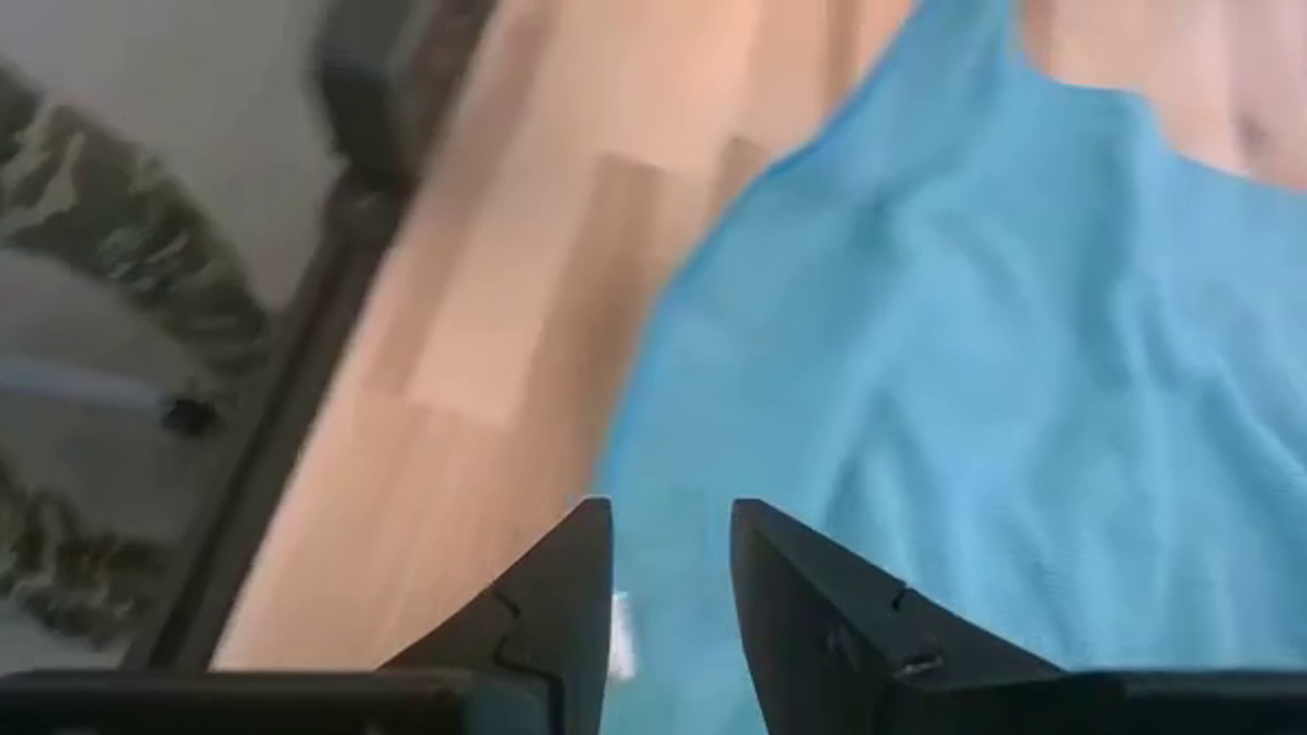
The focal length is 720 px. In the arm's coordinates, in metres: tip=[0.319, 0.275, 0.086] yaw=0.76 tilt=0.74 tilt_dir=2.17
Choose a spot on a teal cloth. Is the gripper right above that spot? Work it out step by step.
Teal cloth: at (932, 378)
Going straight down, the gripper lands at: (591, 595)
Offset right in the picture ~ 0.116 m
Offset up in the picture ~ 0.074 m
Picture right, in the arm's axes = (cos(yaw), sin(yaw)) = (cos(0.76), sin(0.76)) = (0.725, 0.689)
Picture up, in the arm's axes = (-sin(yaw), cos(yaw)) = (-0.689, 0.725)
Move = offset right * picture right + offset up * picture up = 0.116 * (0.725, 0.689) + 0.074 * (-0.689, 0.725) = (0.033, 0.134) m
New position = tip + move = (0.319, 0.275) + (0.033, 0.134) = (0.352, 0.409) m
Length of the move = sqrt(0.033**2 + 0.134**2) = 0.138 m
Lined up (within 0.02 m)? 0.138 >= 0.02, so no
